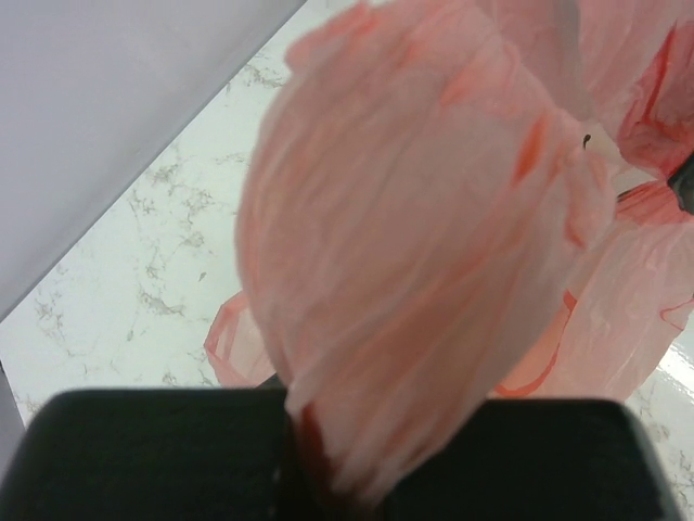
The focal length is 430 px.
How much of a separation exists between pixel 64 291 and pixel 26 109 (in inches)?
8.65

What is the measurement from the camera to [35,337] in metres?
0.521

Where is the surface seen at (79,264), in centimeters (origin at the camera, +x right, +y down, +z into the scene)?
(-33.9, 0.3, 52.3)

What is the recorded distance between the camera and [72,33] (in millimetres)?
389

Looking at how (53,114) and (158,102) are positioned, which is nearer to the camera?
(53,114)

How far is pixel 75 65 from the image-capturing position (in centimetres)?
41.0

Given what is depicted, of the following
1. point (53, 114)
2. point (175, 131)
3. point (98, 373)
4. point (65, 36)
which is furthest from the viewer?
point (175, 131)

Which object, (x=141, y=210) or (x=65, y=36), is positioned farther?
(x=141, y=210)

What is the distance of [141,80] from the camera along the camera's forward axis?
460 millimetres

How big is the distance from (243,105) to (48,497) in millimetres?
511

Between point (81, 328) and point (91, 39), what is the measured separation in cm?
31.5

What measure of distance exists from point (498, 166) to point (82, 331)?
56.7 cm

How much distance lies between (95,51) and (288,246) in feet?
1.572

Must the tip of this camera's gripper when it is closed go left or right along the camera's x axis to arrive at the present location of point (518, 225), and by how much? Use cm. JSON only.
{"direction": "right", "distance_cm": 2.1}

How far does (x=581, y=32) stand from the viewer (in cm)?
9.5

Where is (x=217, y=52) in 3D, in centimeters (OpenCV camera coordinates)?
(-15.8, -24.4, 49.2)

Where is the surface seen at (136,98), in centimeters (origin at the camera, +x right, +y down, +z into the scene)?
(-24.3, -18.3, 47.1)

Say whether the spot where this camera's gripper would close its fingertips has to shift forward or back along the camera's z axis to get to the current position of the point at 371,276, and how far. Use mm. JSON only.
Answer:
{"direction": "back", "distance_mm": 101}

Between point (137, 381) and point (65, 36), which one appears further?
point (137, 381)

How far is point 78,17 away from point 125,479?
1.600 ft

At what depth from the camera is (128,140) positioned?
501mm

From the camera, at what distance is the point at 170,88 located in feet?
1.598

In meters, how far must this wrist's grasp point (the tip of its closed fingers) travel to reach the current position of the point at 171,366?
0.361

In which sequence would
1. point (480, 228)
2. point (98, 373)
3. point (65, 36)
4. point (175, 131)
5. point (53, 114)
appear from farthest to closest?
point (175, 131), point (98, 373), point (53, 114), point (65, 36), point (480, 228)

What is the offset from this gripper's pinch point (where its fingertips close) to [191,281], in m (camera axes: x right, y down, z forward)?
(-0.173, 0.002, 0.310)

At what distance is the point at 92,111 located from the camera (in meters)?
0.451

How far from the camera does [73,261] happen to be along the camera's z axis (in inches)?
20.76
